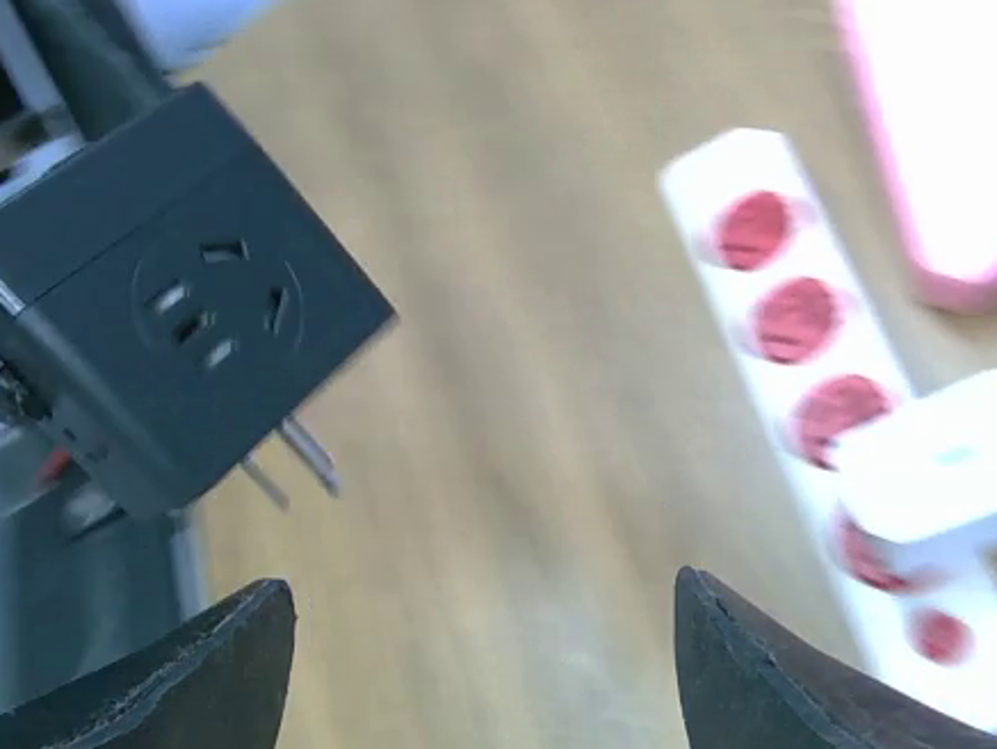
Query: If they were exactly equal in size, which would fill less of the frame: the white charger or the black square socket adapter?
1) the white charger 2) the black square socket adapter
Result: 1) the white charger
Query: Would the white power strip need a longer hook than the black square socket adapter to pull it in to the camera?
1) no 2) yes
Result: 2) yes
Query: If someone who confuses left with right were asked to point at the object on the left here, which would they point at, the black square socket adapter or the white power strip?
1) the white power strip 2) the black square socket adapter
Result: 1) the white power strip
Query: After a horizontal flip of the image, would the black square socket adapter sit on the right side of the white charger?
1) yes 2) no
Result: 1) yes
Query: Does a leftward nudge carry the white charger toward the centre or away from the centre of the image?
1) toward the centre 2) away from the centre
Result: 1) toward the centre
